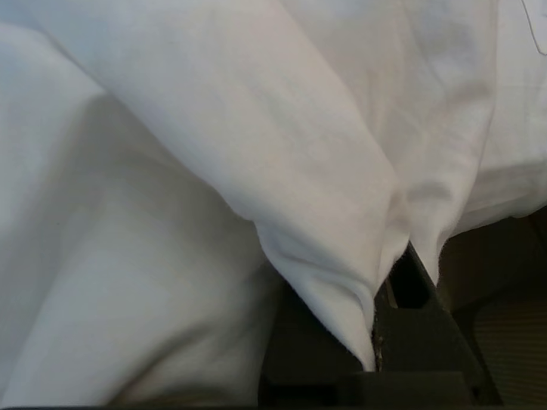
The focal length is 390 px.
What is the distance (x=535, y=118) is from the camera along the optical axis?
0.266 metres

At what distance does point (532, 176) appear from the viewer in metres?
0.290

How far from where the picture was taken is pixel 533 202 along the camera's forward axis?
34.4 cm

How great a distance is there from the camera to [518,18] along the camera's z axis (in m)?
0.267

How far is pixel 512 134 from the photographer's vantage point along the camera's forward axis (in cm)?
26.1
